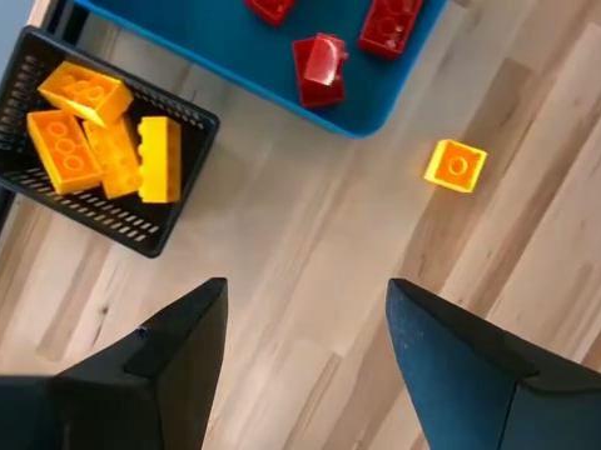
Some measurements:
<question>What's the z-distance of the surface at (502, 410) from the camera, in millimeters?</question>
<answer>62</answer>
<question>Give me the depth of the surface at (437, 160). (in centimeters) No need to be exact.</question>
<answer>32</answer>
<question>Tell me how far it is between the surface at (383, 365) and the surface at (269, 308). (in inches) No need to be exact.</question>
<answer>4</answer>
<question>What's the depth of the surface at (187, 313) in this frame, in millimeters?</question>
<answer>82</answer>
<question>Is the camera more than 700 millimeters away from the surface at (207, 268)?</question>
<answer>No.</answer>
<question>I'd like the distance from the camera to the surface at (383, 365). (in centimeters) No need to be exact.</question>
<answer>35</answer>
